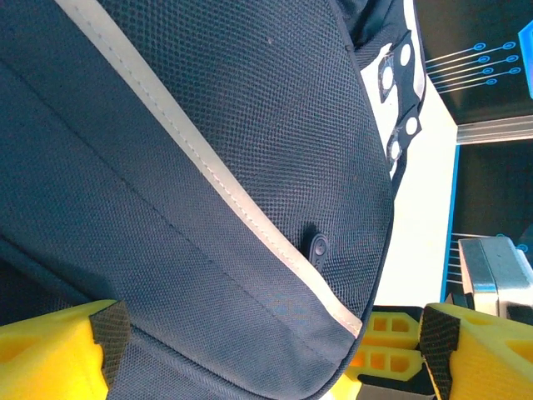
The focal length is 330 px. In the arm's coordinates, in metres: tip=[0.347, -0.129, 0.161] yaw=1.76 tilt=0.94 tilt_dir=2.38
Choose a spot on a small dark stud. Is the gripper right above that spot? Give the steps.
Small dark stud: at (319, 247)
Where the gripper would land: (198, 295)
Offset right in the picture ≈ 0.057 m
Offset up in the picture ≈ 0.014 m
Picture right, in the arm's axes = (cos(yaw), sin(yaw)) = (cos(1.76), sin(1.76)) = (-0.188, 0.982)
Picture up, in the arm's axes = (-sin(yaw), cos(yaw)) = (-0.982, -0.188)
Move = offset right × picture right + offset up × picture up = 0.057 × (-0.188, 0.982) + 0.014 × (-0.982, -0.188) = (-0.024, 0.053) m
Target = tip + move = (0.347, -0.129) + (-0.024, 0.053) = (0.323, -0.076) m
Distance to move = √((-0.024)² + 0.053²) = 0.058 m
Lined up (within 0.02 m)? 0.058 ≥ 0.02, so no
